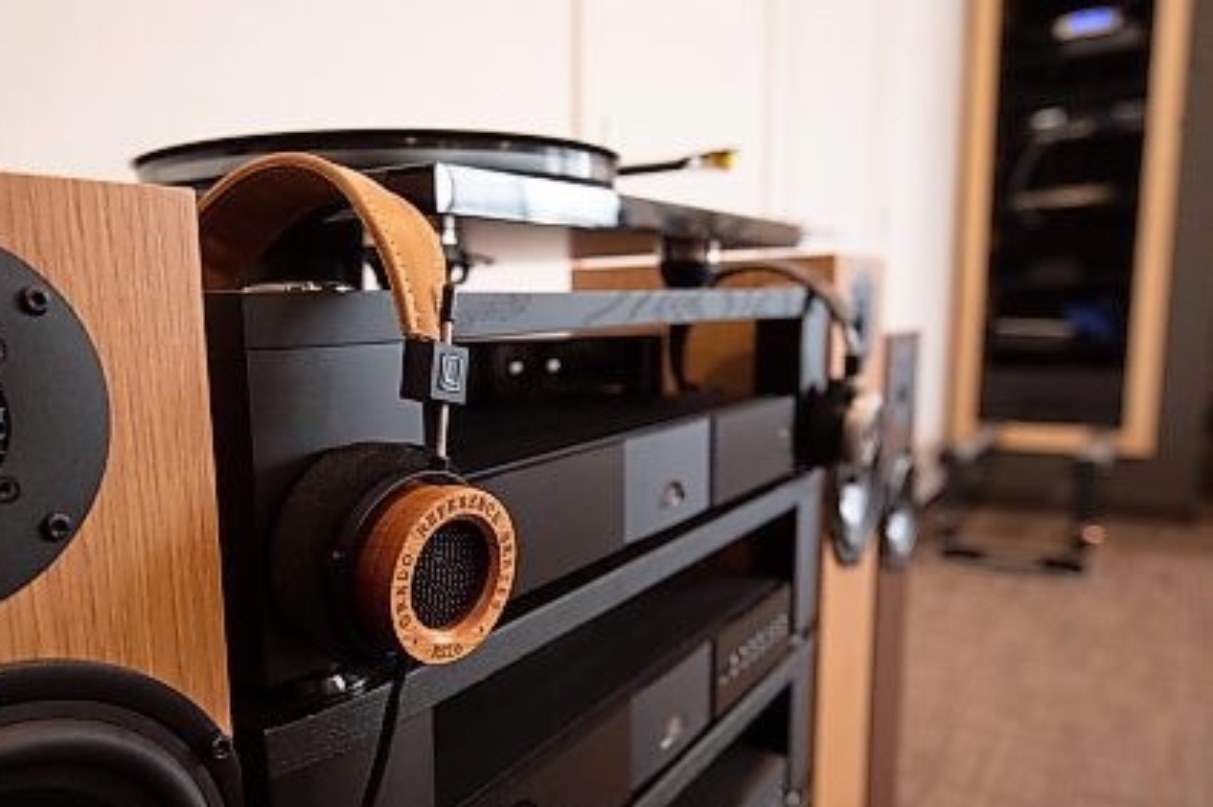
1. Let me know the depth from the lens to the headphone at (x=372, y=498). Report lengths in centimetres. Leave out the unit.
55.3
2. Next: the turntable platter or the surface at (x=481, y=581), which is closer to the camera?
surface at (x=481, y=581)
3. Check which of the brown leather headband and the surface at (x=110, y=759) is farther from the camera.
brown leather headband
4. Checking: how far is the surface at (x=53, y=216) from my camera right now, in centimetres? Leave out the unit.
47.8
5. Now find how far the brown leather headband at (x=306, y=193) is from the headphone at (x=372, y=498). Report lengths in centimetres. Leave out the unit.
17.1
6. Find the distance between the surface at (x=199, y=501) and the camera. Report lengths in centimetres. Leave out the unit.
53.3
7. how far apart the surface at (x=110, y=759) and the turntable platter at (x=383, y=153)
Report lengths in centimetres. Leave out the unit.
37.8
